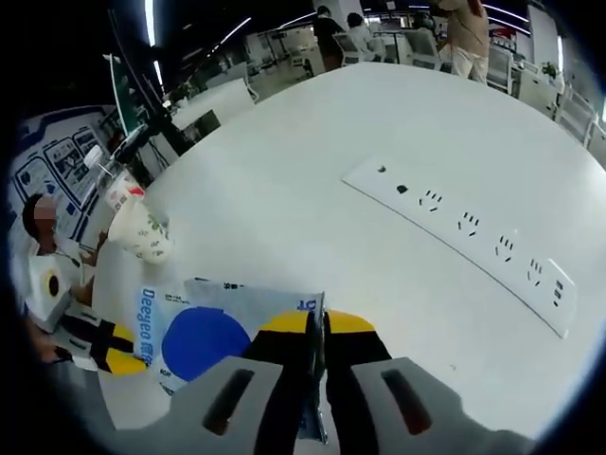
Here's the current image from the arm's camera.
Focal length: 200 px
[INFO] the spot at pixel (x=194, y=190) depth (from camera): 11.3 in
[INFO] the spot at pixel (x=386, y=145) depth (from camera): 8.7 in
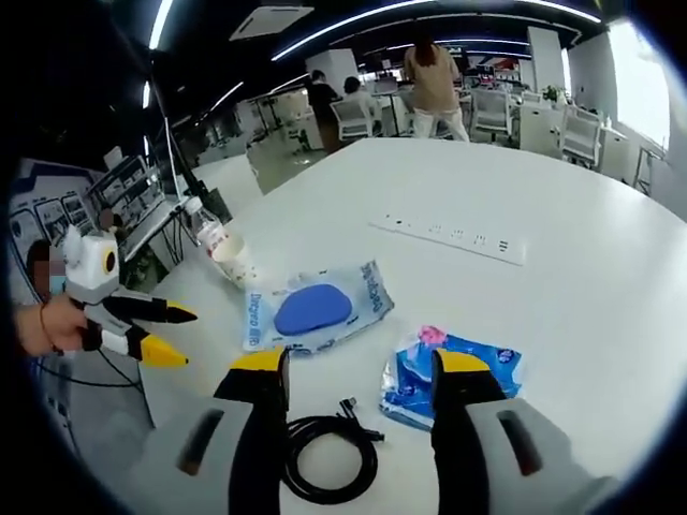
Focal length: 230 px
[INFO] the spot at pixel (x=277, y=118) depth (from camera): 156.1 in
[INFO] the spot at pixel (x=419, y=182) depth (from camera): 20.9 in
